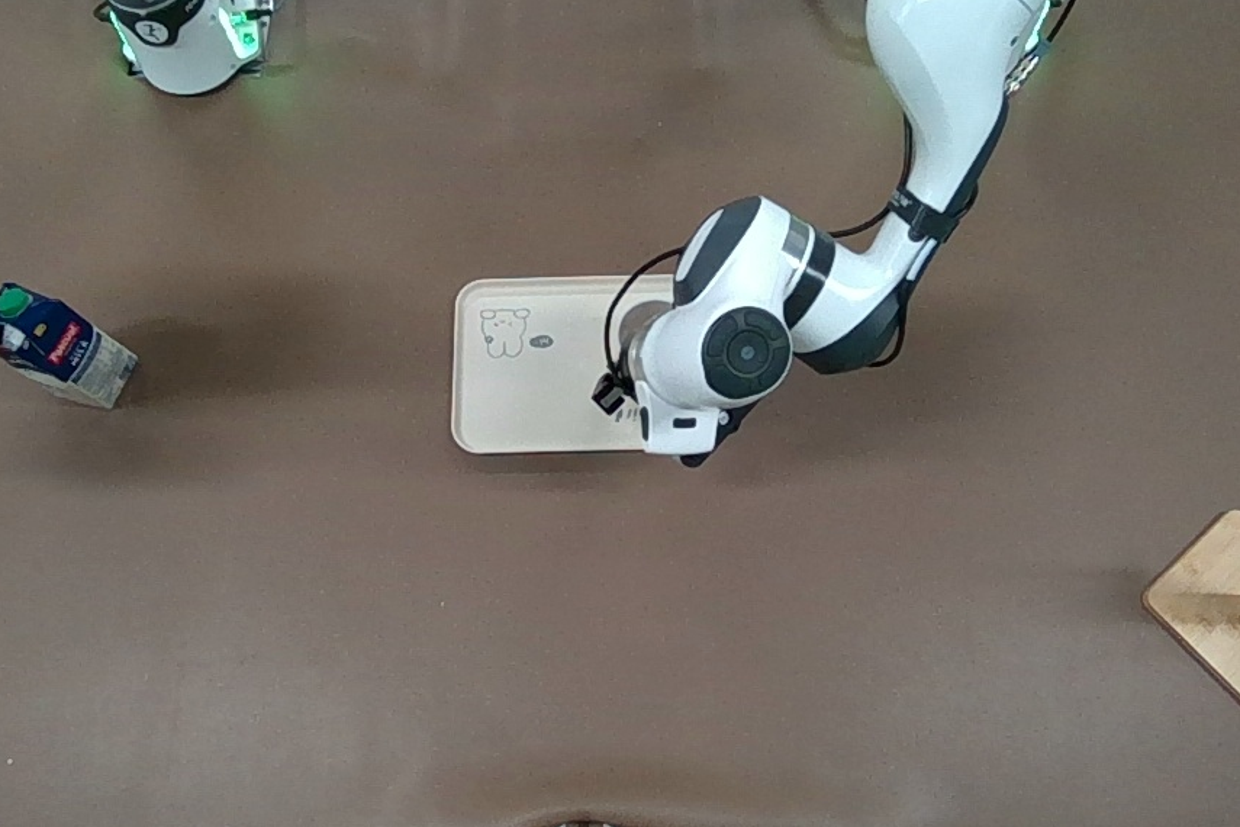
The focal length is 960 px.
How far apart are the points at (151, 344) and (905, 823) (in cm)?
99.4
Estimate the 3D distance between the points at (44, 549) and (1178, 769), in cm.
123.0
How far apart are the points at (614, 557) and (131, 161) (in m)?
0.81
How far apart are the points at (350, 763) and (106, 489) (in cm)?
42.5
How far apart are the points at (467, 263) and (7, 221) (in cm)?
59.2
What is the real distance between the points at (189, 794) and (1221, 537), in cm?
112.8
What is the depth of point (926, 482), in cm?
107.7
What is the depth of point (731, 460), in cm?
108.8
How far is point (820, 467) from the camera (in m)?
1.08
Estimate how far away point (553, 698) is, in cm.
100.7
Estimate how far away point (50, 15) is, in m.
1.33
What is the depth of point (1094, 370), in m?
1.13
